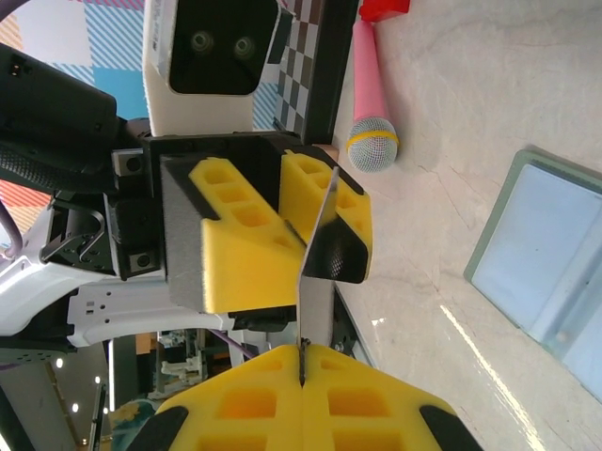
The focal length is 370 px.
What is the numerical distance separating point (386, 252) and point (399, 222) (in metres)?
0.04

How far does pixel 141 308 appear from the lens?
0.45 m

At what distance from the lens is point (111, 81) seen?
0.58 metres

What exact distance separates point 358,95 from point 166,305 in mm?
337

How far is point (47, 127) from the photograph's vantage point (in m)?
0.18

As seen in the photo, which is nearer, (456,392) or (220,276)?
(220,276)

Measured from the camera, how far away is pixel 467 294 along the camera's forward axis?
0.960 feet

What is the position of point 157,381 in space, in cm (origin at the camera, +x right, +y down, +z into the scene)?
(-119.6, 133.6, 315.8)

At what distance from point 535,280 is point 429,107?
17.6 cm

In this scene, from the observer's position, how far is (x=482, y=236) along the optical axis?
0.872 feet

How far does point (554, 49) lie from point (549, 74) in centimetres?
1.4

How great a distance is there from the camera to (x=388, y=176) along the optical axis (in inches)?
15.53

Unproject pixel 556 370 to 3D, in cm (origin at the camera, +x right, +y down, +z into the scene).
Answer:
(15.9, 8.8, 22.4)

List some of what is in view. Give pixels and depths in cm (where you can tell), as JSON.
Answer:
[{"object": "card", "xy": [316, 282]}, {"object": "pink microphone", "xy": [372, 93], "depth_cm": 37.9}]

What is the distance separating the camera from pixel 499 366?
263 millimetres

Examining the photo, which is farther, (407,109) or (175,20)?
(407,109)

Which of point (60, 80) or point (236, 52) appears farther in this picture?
point (60, 80)

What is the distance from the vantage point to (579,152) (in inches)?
8.14
